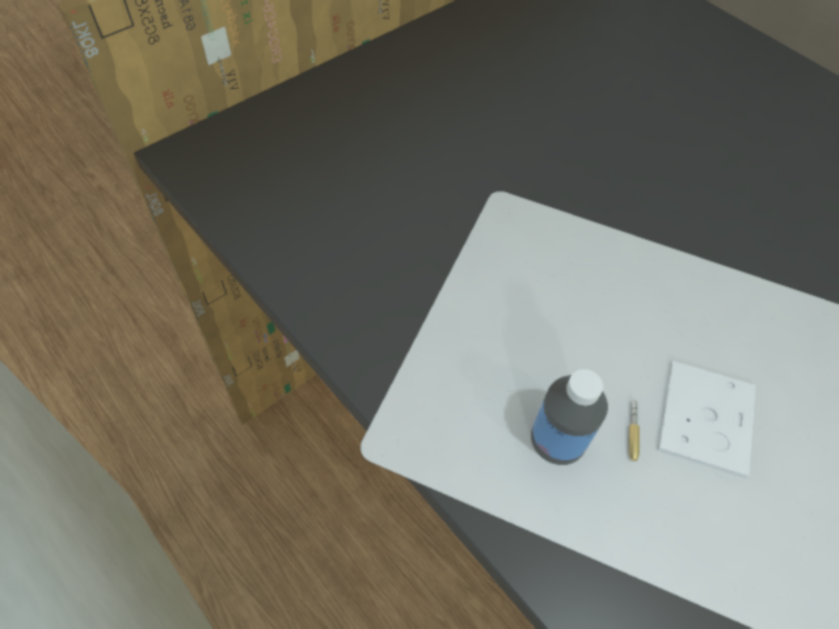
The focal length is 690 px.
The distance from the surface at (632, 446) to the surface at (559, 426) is 5 inches.
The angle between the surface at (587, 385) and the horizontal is 0°.
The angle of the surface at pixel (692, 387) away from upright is 90°.
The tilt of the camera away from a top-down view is 34°.
